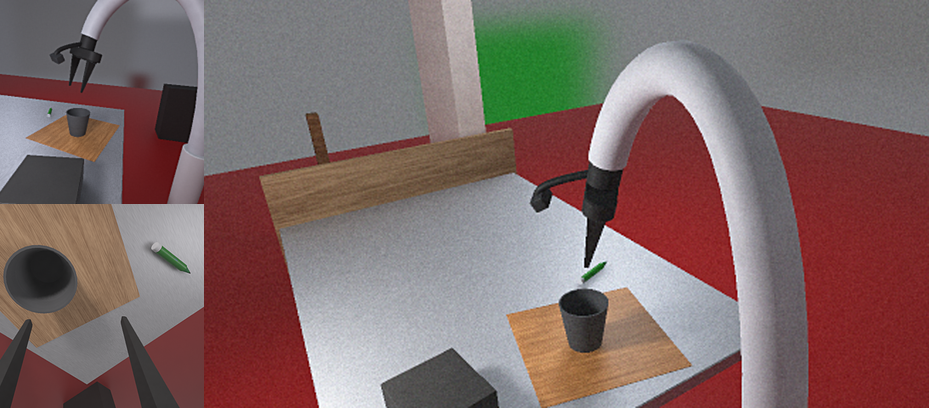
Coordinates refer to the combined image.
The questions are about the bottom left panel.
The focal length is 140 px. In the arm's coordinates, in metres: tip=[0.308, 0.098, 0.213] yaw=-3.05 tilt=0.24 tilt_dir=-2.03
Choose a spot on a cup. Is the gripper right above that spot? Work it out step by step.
Cup: at (40, 279)
Spot straight below the gripper: (68, 278)
Error right in the picture ≈ -0.051 m
Error up in the picture ≈ -0.013 m
Picture right, in the arm's axes = (cos(yaw), sin(yaw)) = (cos(-3.05), sin(-3.05)) = (-0.996, -0.091)
Picture up, in the arm's axes = (-sin(yaw), cos(yaw)) = (0.091, -0.996)
Move = error right × picture right + error up × picture up = -0.051 × (-0.996, -0.091) + (-0.013) × (0.091, -0.996) = (0.050, 0.018) m
Target = tip + move = (0.308, 0.098) + (0.050, 0.018) = (0.358, 0.116) m
Distance to move = √(0.050² + 0.018²) = 0.053 m
Lined up (within 0.02 m)? 0.053 ≥ 0.02, so no
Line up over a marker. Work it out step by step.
Marker: at (169, 257)
Spot straight below the gripper: (68, 278)
Error right in the picture ≈ 0.194 m
Error up in the picture ≈ 0.015 m
Picture right, in the arm's axes = (cos(yaw), sin(yaw)) = (cos(-3.05), sin(-3.05)) = (-0.996, -0.091)
Picture up, in the arm's axes = (-sin(yaw), cos(yaw)) = (0.091, -0.996)
Move = error right × picture right + error up × picture up = 0.194 × (-0.996, -0.091) + 0.015 × (0.091, -0.996) = (-0.192, -0.033) m
Target = tip + move = (0.308, 0.098) + (-0.192, -0.033) = (0.116, 0.065) m
Distance to move = √((-0.192)² + (-0.033)²) = 0.195 m
Lined up before moving (within 0.02 m)? 0.195 ≥ 0.02, so no
